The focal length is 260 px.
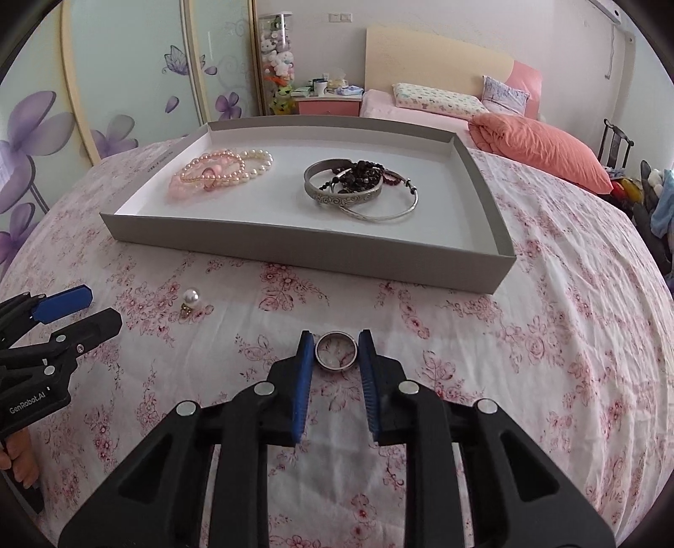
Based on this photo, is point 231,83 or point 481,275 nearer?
point 481,275

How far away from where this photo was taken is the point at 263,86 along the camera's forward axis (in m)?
1.65

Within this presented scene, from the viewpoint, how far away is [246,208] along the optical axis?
200 millimetres

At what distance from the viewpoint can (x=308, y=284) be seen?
0.501 feet

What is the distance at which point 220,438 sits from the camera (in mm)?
63

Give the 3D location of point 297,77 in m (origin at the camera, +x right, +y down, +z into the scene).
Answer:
(-0.313, -1.584, 1.645)

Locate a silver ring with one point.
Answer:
[337,356]

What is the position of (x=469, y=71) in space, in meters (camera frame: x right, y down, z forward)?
(1.008, -1.526, 1.317)

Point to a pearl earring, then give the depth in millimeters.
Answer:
(191, 300), 136 millimeters

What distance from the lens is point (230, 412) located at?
6.3 centimetres

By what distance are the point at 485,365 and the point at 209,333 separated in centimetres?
15.2

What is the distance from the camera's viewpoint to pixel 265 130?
0.28m

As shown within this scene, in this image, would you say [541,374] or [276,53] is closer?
[541,374]

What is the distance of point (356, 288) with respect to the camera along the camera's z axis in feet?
0.49

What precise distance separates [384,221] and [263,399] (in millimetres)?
150

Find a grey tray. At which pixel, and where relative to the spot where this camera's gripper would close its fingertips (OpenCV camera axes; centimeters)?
[295, 247], offset (-2.4, -5.1, 1.4)

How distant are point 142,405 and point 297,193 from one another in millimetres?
194

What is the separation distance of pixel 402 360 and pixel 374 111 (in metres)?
1.52

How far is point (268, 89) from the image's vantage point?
1.65 metres

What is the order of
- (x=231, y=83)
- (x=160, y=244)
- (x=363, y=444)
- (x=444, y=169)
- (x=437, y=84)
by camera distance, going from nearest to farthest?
(x=363, y=444) < (x=160, y=244) < (x=444, y=169) < (x=231, y=83) < (x=437, y=84)
